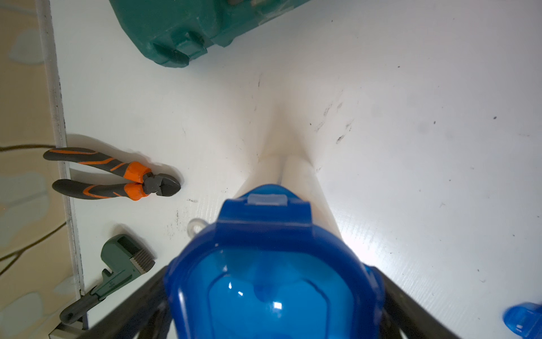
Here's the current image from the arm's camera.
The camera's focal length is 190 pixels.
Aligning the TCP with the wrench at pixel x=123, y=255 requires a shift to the left.
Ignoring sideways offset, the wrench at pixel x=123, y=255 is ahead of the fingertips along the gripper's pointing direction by 0.11 metres.
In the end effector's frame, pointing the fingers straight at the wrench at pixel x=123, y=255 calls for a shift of 0.19 metres to the left and 0.11 metres down.
